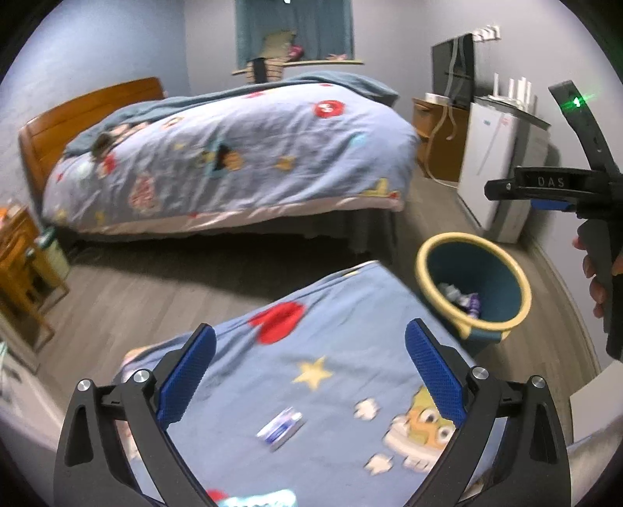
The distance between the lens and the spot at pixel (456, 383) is 2.5 inches.
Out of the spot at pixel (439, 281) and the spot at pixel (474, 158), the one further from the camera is the spot at pixel (474, 158).
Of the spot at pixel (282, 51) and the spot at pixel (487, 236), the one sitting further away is the spot at pixel (282, 51).
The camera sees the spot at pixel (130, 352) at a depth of 12.4 inches.
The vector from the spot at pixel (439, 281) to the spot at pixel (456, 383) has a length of 21.2 inches.
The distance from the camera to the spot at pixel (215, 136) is 22.1 inches.
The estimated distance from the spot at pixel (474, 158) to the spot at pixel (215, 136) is 42.9 inches.
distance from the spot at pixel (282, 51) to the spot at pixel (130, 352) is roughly 138.4 inches
